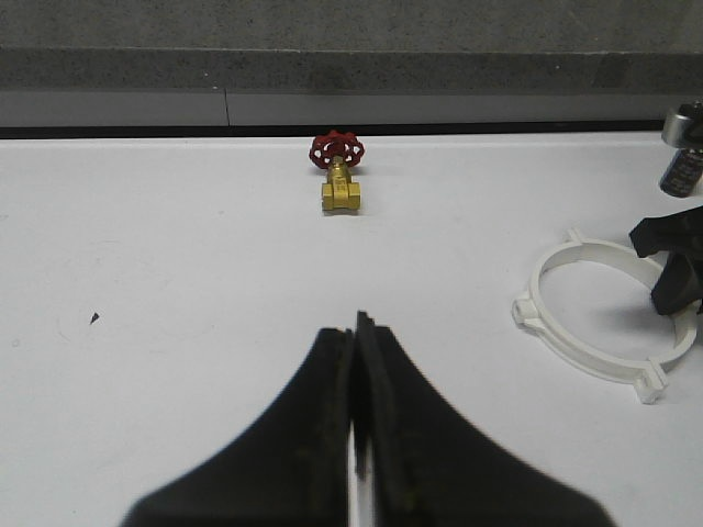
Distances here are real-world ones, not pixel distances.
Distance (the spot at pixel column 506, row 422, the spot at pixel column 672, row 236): 15.9 cm
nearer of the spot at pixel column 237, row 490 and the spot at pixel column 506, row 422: the spot at pixel column 237, row 490
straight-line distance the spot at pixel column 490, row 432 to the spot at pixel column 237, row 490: 31.2 cm
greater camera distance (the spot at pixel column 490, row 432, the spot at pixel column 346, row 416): the spot at pixel column 490, row 432
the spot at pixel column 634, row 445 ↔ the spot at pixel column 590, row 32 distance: 39.7 cm
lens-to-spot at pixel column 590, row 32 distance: 54.2 cm
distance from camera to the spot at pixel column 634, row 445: 33.7 cm
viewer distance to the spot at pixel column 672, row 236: 34.7 cm
